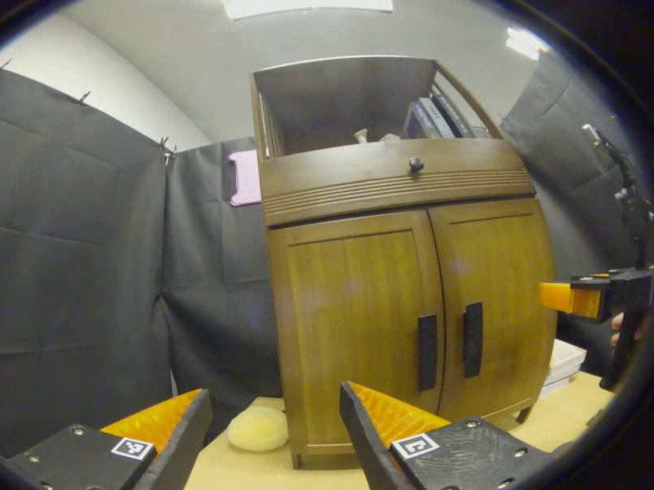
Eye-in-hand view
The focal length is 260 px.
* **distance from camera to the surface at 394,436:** 7.1 cm
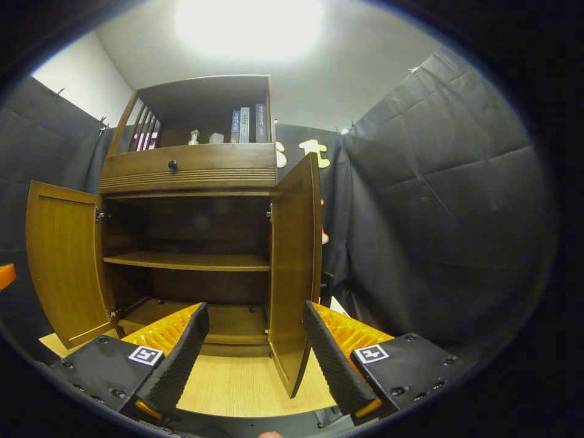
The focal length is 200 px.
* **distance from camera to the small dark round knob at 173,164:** 43.9 cm
